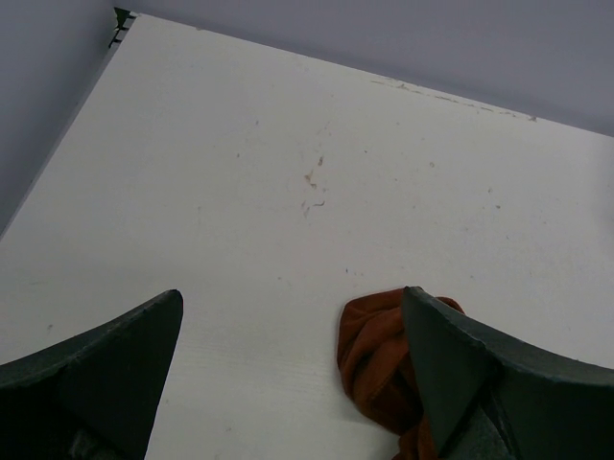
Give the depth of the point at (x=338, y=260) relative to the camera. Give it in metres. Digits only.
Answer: 0.434
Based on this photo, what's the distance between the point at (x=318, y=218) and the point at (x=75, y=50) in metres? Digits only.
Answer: 0.395
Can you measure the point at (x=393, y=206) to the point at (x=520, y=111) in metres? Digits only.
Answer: 0.351
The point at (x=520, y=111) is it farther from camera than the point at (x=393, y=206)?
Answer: Yes.
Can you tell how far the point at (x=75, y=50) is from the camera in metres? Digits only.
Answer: 0.491
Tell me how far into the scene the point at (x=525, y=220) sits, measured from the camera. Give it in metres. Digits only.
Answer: 0.516
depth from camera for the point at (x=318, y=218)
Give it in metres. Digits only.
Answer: 0.455
